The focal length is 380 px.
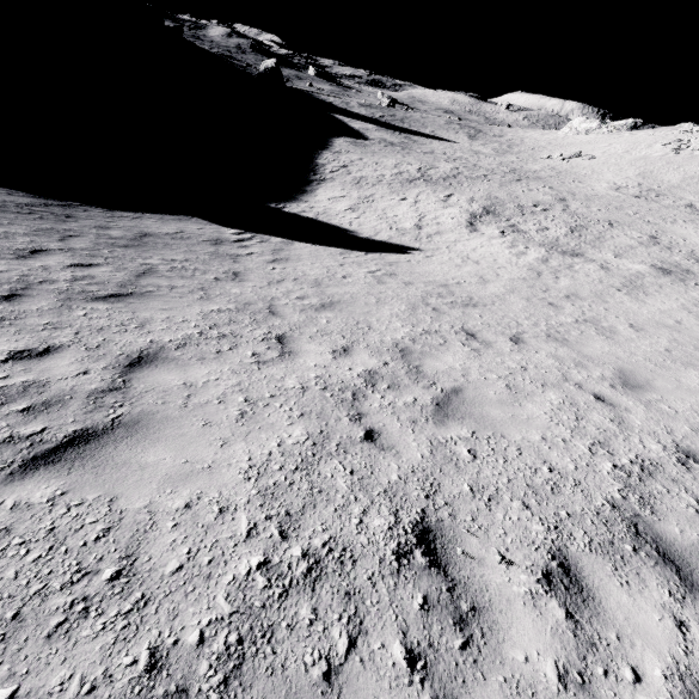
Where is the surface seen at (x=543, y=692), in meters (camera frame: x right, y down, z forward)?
(1.12, 2.00, 2.28)

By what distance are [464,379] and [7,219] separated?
37.9 ft

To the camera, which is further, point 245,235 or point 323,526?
point 245,235

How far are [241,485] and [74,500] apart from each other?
1198 mm

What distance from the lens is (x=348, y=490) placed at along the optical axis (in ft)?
11.3

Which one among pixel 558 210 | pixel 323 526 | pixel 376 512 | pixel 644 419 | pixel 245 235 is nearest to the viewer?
pixel 323 526

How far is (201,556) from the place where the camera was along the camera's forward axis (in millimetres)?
2561

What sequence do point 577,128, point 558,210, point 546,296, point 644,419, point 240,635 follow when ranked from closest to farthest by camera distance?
point 240,635 < point 644,419 < point 546,296 < point 558,210 < point 577,128

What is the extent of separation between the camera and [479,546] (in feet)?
10.4

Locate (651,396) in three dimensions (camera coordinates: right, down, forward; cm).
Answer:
(500, 77, 652)

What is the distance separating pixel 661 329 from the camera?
1010 centimetres

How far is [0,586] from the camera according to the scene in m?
2.13

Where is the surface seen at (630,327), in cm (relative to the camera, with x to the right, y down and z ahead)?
(710, -55, 994)

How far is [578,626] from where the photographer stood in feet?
8.89

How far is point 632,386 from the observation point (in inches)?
267

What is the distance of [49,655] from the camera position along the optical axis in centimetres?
190

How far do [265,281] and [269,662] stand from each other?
28.2 ft

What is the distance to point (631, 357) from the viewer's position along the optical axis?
8.18m

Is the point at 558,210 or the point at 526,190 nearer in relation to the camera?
the point at 558,210

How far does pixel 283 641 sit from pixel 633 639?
2.39m

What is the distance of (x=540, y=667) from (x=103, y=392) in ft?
14.5

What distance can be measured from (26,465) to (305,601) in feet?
7.91

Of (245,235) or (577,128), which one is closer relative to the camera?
(245,235)
